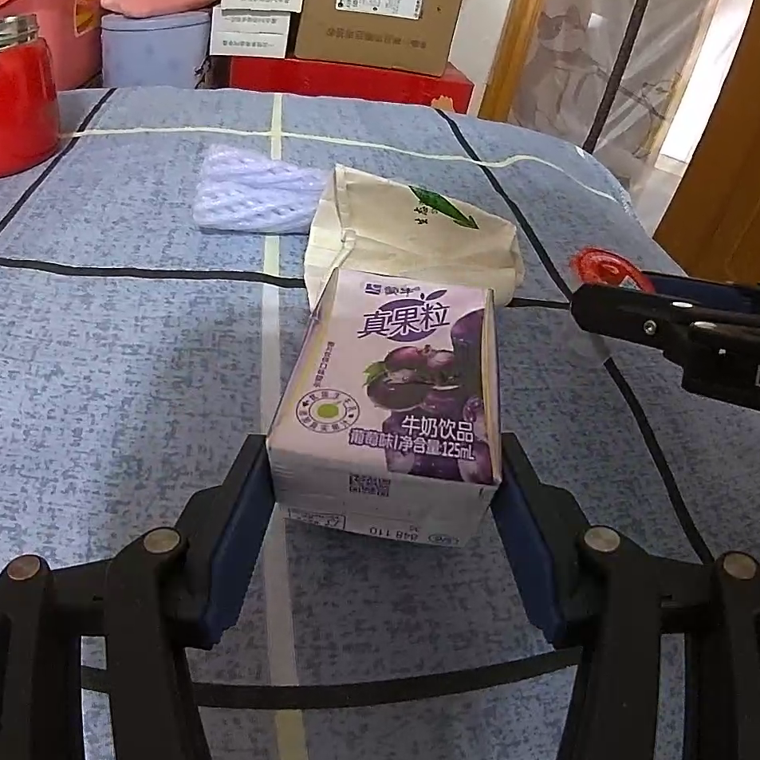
Query: What is the direct line distance between the metal lid at [14, 29] and the small purple cardboard milk-drink carton at [387, 422]? Answer in cm. Answer in JSON.
Result: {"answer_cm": 33.4}
Query: Quick one: is the small purple cardboard milk-drink carton under 2.6cm wide? Answer in JSON.
Result: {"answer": false}
Query: Which of the small purple cardboard milk-drink carton and the metal lid at [14, 29] is at the greater distance from the camera? Answer in JSON.
Result: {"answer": "metal lid"}
